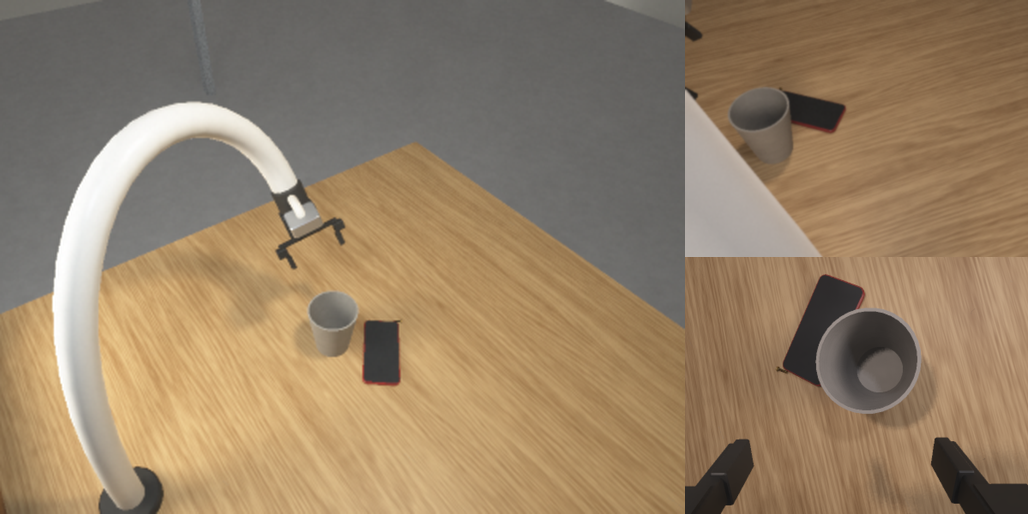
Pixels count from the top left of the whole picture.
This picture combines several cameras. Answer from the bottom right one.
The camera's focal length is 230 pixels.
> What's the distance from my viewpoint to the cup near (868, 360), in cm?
29.8 centimeters
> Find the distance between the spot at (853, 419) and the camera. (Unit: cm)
30.6 centimeters
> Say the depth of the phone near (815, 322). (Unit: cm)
31.1 centimeters
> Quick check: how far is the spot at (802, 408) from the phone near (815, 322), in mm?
121 millimeters
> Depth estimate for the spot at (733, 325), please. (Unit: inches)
13.8 inches
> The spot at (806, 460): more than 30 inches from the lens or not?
no
